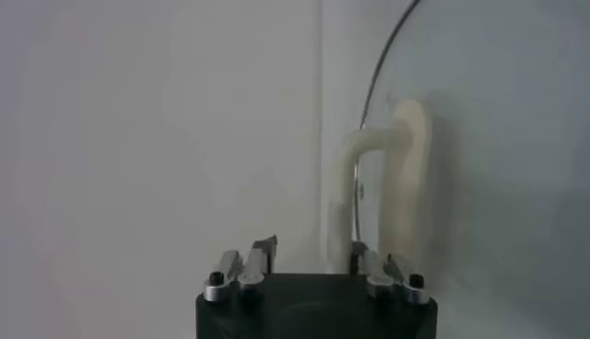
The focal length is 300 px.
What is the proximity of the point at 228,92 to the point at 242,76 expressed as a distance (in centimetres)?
3.6

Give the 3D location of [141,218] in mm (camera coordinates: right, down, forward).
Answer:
(-274, 85, 533)

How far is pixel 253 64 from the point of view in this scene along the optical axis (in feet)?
1.656

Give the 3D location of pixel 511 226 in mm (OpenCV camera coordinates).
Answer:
(99, 26, 139)

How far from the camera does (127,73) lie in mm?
493

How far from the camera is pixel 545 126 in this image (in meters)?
0.120

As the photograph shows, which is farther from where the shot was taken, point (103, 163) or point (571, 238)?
point (103, 163)

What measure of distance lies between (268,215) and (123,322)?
0.343 m

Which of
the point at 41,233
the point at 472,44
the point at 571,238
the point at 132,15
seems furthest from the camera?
the point at 41,233

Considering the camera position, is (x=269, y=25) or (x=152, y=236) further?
(x=152, y=236)

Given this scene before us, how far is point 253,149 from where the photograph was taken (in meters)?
0.527

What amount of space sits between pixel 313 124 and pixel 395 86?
285 millimetres

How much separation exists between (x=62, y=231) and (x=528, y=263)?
25.64 inches

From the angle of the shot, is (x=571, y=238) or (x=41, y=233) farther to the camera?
(x=41, y=233)

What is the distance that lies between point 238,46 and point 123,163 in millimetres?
279

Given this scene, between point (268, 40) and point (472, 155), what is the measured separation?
0.422 metres

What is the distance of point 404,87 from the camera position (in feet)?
0.753

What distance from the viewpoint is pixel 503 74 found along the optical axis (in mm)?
138

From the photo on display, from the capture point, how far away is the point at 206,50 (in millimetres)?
496

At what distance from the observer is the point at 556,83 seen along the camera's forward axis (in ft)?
0.376

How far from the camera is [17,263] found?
1.738ft

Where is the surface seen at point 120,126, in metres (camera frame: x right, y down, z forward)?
(-0.296, -0.074, 0.505)

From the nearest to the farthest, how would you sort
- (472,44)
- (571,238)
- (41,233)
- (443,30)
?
(571,238) < (472,44) < (443,30) < (41,233)
